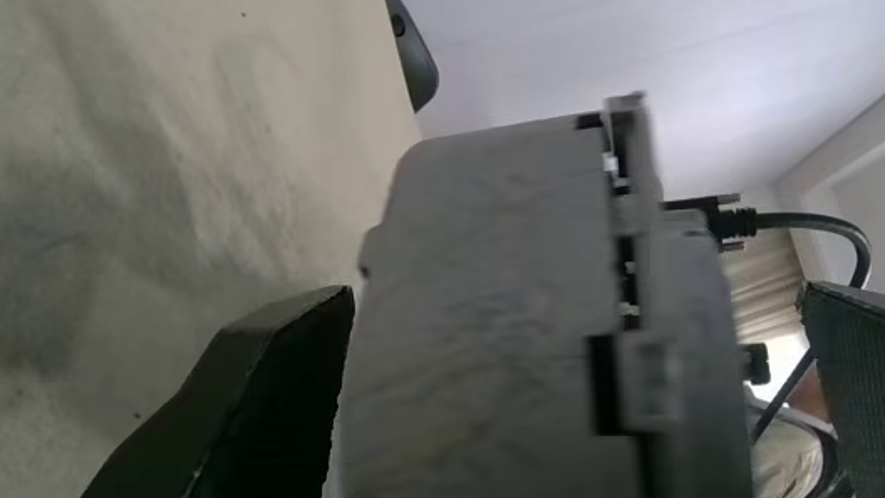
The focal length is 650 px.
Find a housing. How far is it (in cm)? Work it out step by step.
Location: (517, 398)
Edges: (346, 372), (741, 372)
Size in pixels = 741 - 346 = 395 px
Actual size: about 4.8 cm
Depth = focal length * actual size / size in pixels = 650 * 4.8 / 395 = 7.9 cm
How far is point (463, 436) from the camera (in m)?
0.070
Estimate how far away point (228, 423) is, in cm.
6.3
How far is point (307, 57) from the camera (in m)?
0.382
